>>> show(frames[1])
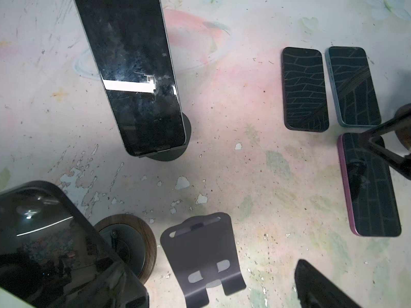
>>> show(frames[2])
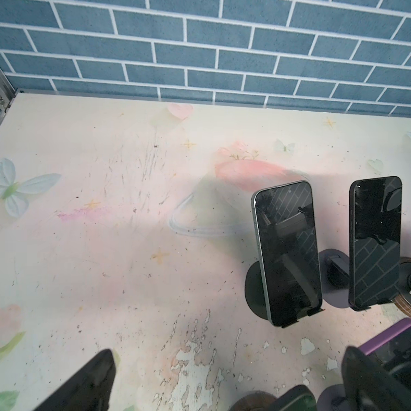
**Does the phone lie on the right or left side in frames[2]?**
Right

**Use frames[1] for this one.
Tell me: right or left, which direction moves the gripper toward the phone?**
Right

